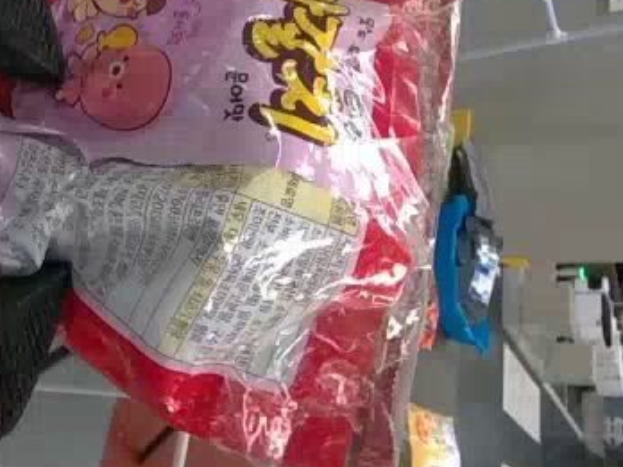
point-to-point distance the surface at (588, 185)–the surface at (563, 172): 0.3 ft.
the surface at (563, 172) depth estimate: 5.3 ft.
which nearer the surface at (613, 154) or the surface at (507, 224): The surface at (613, 154).
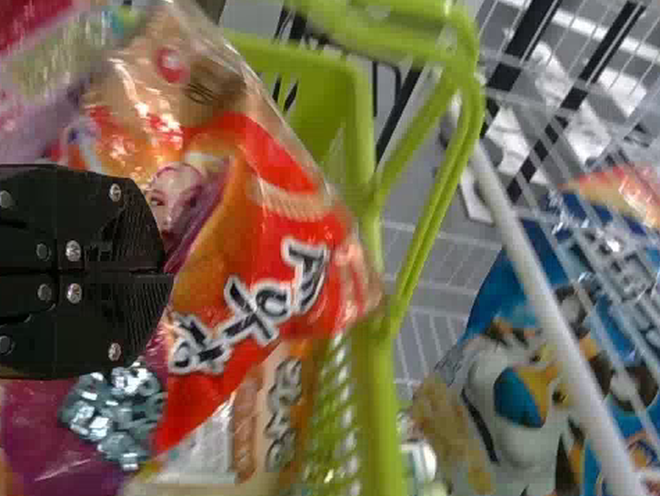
point-to-point distance the surface at (652, 382)–the surface at (581, 323): 0.2 ft.
the surface at (581, 323) depth estimate: 1.4 ft.
